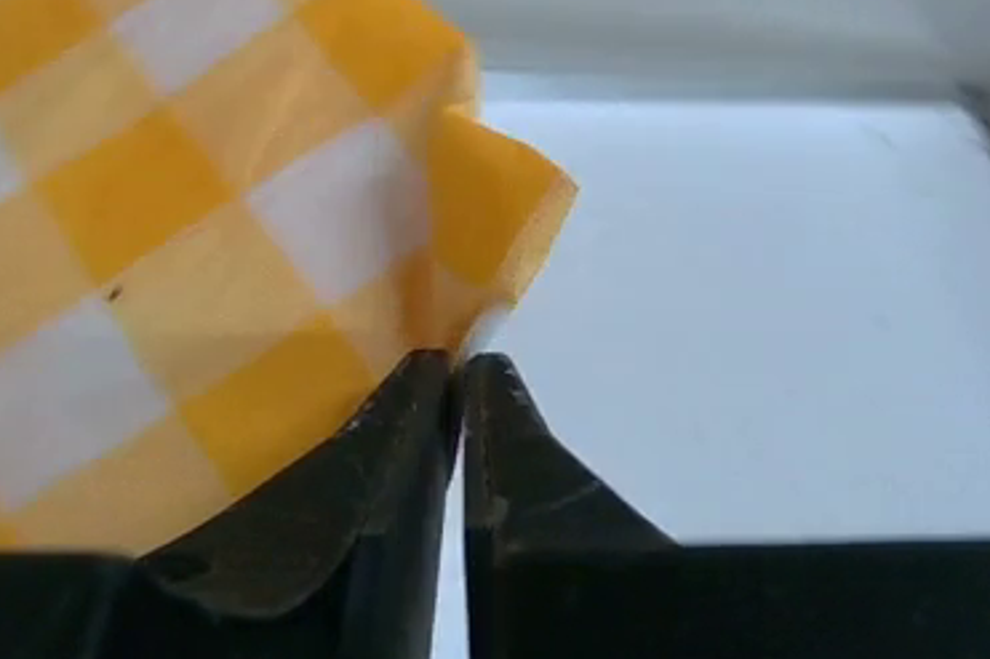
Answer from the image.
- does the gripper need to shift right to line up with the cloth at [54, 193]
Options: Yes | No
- No
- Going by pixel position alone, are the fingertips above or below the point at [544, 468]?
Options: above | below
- above
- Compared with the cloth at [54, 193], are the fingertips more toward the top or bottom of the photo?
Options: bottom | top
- bottom
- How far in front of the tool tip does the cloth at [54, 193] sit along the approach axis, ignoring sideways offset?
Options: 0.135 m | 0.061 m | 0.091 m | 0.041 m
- 0.041 m
